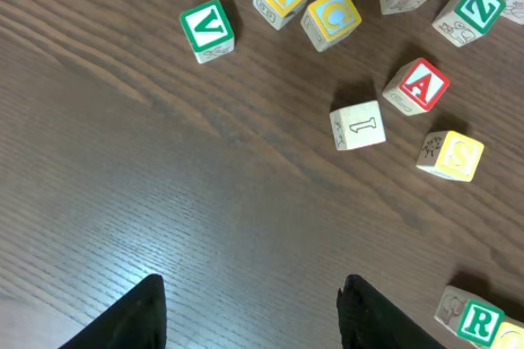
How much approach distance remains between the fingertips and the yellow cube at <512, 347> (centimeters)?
Estimated 11.3 cm.
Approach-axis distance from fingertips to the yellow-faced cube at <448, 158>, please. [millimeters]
About 170 mm along the axis.
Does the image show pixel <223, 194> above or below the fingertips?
Pixel <223, 194> appears above the fingertips in the image.
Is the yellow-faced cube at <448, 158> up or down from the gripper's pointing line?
The gripper should go down.
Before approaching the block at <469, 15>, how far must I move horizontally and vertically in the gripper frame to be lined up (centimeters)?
You'd move 15.8 cm right and 5.5 cm up.
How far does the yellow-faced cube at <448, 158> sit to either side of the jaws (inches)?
Maybe 5.7 in right.
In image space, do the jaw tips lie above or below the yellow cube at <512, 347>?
The jaw tips appear above the yellow cube at <512, 347> in the picture.
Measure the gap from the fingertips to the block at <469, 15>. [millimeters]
Close to 271 mm.
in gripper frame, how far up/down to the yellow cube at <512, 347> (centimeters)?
Go 16.7 cm down.
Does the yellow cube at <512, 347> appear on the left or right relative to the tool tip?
Right!
